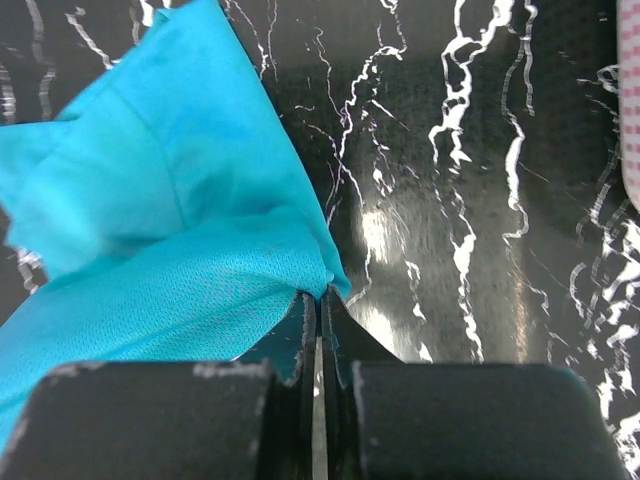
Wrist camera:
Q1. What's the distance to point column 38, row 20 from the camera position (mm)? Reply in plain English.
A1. Point column 38, row 20 lies at roughly 259 mm from the camera.

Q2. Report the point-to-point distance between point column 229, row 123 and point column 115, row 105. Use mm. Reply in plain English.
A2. Point column 115, row 105 lies at a distance from point column 229, row 123 of about 80 mm.

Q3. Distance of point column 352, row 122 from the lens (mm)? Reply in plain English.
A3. Point column 352, row 122 lies at roughly 265 mm from the camera.

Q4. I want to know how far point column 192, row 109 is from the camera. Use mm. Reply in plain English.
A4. Point column 192, row 109 appears at a camera distance of 257 mm.

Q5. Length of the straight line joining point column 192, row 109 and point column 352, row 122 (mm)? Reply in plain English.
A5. A string stretched from point column 192, row 109 to point column 352, row 122 would measure 107 mm.

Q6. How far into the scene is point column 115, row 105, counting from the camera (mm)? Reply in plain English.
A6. From where the picture was taken, point column 115, row 105 is about 261 mm away.

